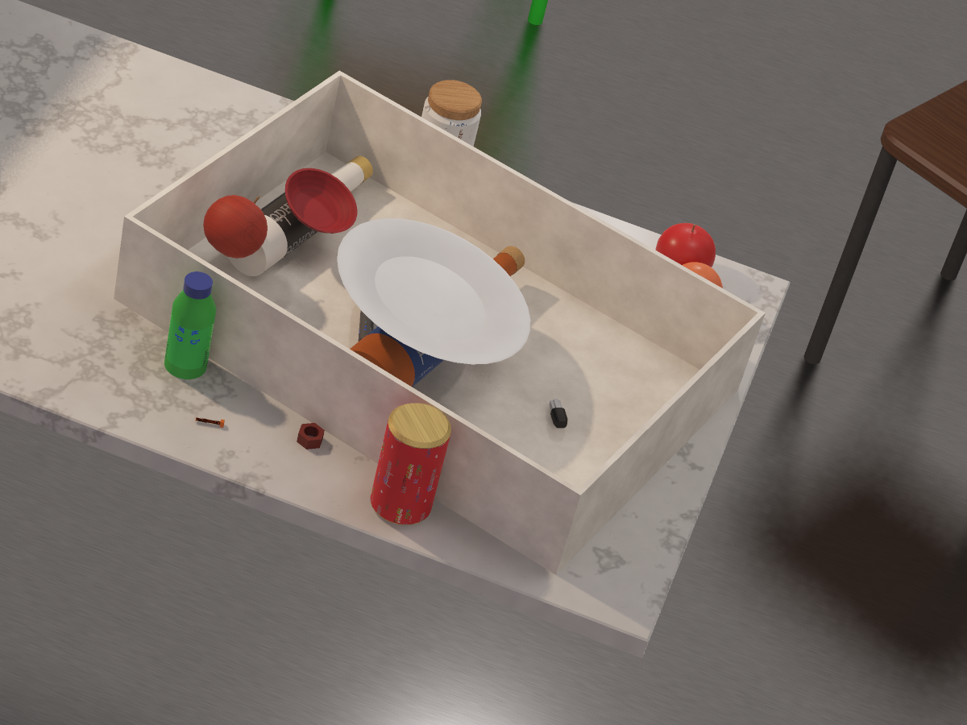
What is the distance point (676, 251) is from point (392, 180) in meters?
0.35

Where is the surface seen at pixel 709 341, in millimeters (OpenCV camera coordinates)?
(259, -24, 2892)

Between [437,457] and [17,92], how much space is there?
32.39 inches

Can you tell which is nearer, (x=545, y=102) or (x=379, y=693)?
(x=379, y=693)

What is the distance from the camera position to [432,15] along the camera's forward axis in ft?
15.03

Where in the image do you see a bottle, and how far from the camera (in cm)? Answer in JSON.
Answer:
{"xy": [191, 328], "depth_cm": 269.8}

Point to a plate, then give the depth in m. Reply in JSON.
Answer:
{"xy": [433, 291], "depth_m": 2.794}

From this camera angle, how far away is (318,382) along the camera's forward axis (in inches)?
106.21

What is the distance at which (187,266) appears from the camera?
2.73 meters

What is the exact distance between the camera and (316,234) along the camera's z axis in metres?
2.97

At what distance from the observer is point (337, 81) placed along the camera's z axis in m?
3.01

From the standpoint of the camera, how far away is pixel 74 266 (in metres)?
2.85

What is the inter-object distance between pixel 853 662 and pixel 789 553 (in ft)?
0.71

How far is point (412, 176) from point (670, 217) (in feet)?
4.30

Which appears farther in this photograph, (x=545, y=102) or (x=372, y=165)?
(x=545, y=102)

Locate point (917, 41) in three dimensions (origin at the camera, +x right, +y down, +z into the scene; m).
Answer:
(0.832, -0.616, 4.834)

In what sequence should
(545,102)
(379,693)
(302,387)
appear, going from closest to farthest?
(302,387)
(379,693)
(545,102)

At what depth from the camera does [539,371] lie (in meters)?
2.87

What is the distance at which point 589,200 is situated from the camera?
426.3 cm
